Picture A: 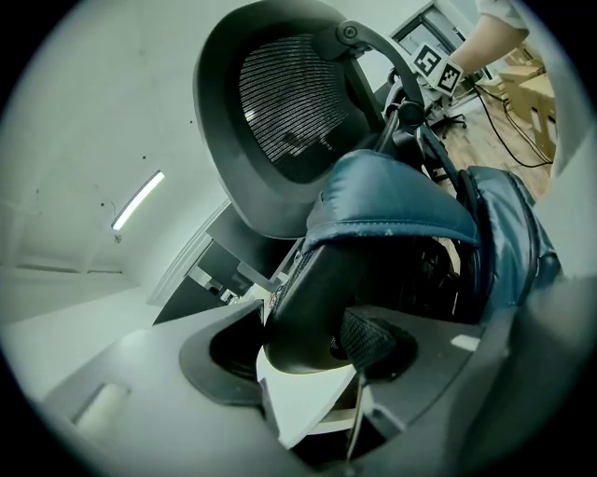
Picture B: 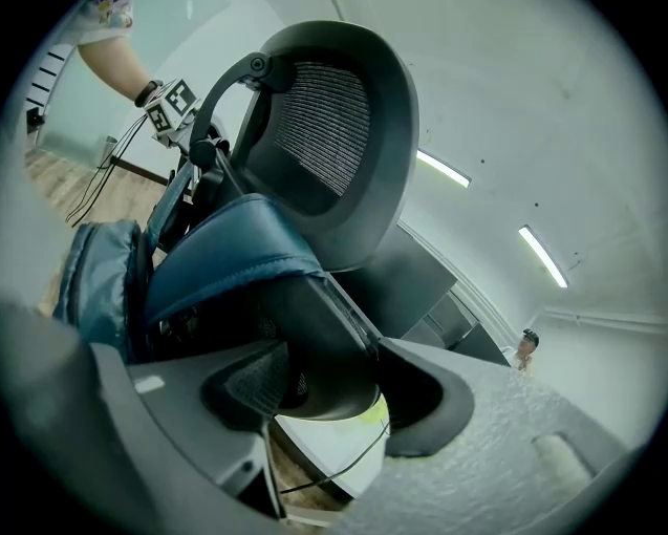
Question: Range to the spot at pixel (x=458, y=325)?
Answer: About 73 cm.

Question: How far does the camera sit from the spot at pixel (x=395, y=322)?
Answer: Roughly 47 cm from the viewpoint.

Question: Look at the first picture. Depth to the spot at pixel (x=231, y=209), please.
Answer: It's roughly 49 cm from the lens.

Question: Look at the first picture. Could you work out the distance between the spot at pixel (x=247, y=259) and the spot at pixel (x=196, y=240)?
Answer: approx 292 cm

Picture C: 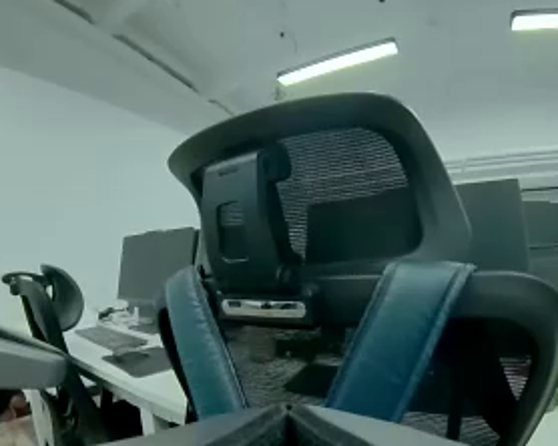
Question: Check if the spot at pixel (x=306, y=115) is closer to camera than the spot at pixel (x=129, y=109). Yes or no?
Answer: Yes

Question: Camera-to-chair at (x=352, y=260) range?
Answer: About 27 cm.

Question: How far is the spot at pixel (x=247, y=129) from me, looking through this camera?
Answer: Maybe 27 cm.

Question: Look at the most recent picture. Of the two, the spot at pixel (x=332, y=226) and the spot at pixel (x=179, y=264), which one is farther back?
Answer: The spot at pixel (x=179, y=264), by depth.

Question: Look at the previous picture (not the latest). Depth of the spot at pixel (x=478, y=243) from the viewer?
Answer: That's 228 cm.

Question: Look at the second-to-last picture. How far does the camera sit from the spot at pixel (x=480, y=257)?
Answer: Maybe 226 cm.

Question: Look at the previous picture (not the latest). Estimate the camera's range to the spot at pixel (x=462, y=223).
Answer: Roughly 243 cm from the viewpoint.

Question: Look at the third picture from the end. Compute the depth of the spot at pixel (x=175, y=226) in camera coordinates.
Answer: It's 245 cm away.

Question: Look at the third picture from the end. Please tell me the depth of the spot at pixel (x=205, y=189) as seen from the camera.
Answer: It's 263 cm away.

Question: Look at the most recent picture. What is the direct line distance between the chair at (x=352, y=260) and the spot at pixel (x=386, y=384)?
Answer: Just about 11 cm.

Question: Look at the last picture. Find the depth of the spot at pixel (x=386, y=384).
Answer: That's 19 cm.

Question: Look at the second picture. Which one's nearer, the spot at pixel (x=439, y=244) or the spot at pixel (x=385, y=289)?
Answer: It's the spot at pixel (x=385, y=289).

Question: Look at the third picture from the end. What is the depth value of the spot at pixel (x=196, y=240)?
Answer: Looks like 259 cm.

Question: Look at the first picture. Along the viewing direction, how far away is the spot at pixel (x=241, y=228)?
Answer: Looks like 49 cm.

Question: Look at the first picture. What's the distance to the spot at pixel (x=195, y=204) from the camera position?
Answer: Depth: 257 cm.

